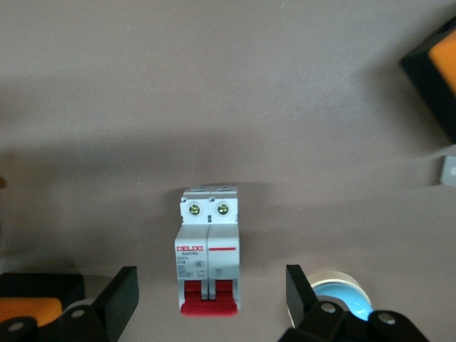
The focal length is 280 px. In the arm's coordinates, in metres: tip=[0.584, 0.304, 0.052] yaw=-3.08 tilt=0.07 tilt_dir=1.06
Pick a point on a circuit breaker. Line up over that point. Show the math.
Circuit breaker: pixel (209, 250)
Going straight down, the gripper lands at: (211, 272)
Gap right in the picture ≈ 0.000 m
Gap up in the picture ≈ 0.017 m
Picture right, in the arm's axes = (cos(yaw), sin(yaw)) = (cos(-3.08), sin(-3.08)) = (-0.998, -0.062)
Picture up, in the arm's axes = (-sin(yaw), cos(yaw)) = (0.062, -0.998)
Move = gap right × picture right + gap up × picture up = 0.000 × (-0.998, -0.062) + 0.017 × (0.062, -0.998) = (0.001, -0.017) m
Target = tip + move = (0.584, 0.304) + (0.001, -0.017) = (0.585, 0.287) m
Length of the move = √(0.001² + (-0.017)²) = 0.017 m
Lined up to begin with (within 0.02 m)? 0.017 < 0.02, so yes
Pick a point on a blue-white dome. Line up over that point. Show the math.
Blue-white dome: pixel (342, 296)
Going straight down, the gripper lands at: (211, 272)
Gap right in the picture ≈ 0.092 m
Gap up in the picture ≈ -0.039 m
Picture right, in the arm's axes = (cos(yaw), sin(yaw)) = (cos(-3.08), sin(-3.08)) = (-0.998, -0.062)
Picture up, in the arm's axes = (-sin(yaw), cos(yaw)) = (0.062, -0.998)
Move = gap right × picture right + gap up × picture up = 0.092 × (-0.998, -0.062) + (-0.039) × (0.062, -0.998) = (-0.094, 0.033) m
Target = tip + move = (0.584, 0.304) + (-0.094, 0.033) = (0.490, 0.337) m
Length of the move = √((-0.094)² + 0.033²) = 0.100 m
Lined up to begin with (within 0.02 m)? 0.100 ≥ 0.02, so no
